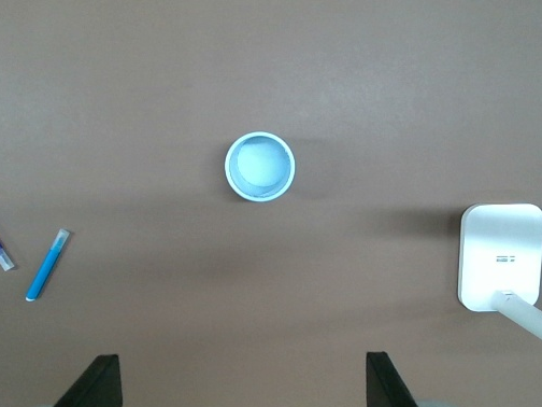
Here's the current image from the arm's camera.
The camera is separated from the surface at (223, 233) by 65.0 cm.
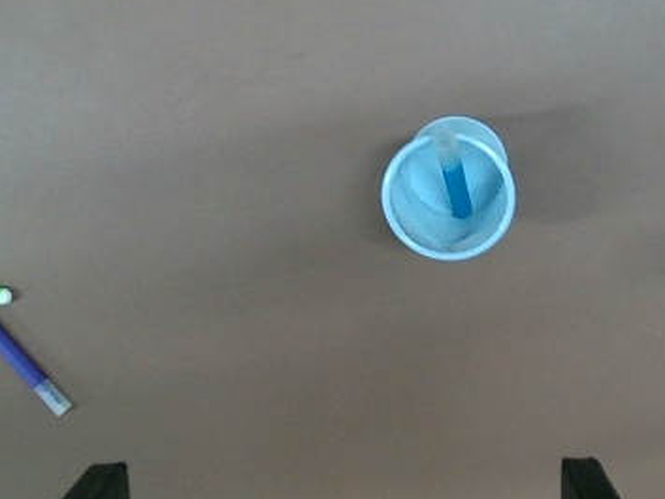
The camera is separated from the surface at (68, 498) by 14.0 cm.
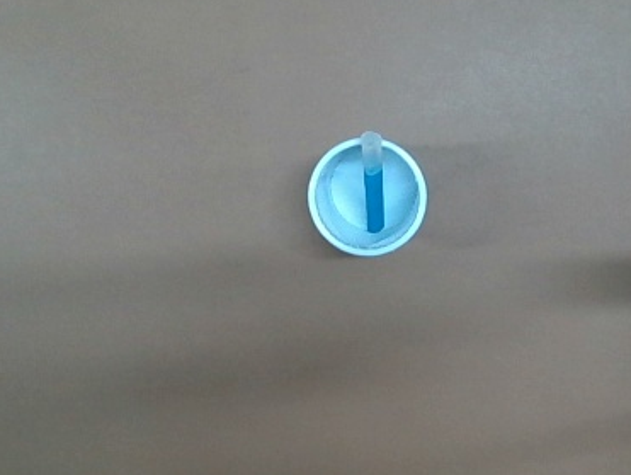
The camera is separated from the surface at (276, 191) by 61.0 cm.
